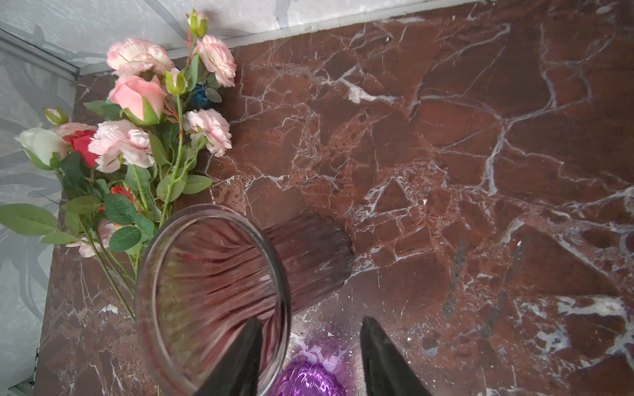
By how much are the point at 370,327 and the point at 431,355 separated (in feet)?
0.84

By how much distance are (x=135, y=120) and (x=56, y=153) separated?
16.7cm

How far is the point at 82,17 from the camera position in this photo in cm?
41.4

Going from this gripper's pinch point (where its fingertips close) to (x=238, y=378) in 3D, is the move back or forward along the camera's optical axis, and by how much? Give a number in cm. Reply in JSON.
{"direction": "back", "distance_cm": 3.0}

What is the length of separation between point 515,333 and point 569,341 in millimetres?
44

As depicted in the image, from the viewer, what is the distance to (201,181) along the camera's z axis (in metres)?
0.38

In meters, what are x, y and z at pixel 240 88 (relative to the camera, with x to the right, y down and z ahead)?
(-0.117, -0.178, 0.383)

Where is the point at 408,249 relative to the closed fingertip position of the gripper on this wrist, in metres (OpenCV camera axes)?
(0.127, 0.009, 0.186)

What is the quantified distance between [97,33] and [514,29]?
705 millimetres

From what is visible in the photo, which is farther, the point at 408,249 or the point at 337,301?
the point at 337,301

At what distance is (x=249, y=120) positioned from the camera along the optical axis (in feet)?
1.22

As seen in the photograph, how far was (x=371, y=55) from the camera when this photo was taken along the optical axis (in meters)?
0.32

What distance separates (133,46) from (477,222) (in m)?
0.48

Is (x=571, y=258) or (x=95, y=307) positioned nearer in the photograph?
(x=571, y=258)

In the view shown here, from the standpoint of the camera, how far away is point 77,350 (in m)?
0.46

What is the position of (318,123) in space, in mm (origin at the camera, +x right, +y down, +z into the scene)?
(14, -107, 333)

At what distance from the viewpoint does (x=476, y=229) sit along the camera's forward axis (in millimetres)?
259

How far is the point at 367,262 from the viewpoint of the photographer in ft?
0.97

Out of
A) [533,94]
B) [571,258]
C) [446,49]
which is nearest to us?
[571,258]

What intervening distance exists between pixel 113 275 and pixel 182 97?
0.37 m

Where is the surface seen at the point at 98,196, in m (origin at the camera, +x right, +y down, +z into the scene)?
(-0.350, -0.006, 0.371)

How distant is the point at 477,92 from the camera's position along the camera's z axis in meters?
0.27

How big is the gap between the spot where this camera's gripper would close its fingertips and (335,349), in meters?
0.25

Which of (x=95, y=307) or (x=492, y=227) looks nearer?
(x=492, y=227)

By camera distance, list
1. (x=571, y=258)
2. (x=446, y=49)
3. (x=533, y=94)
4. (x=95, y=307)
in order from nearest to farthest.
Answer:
(x=571, y=258), (x=533, y=94), (x=446, y=49), (x=95, y=307)

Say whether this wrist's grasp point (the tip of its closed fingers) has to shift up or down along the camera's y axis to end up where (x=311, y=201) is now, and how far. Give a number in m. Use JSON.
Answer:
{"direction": "up", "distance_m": 0.048}

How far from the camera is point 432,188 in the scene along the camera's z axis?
0.911 feet
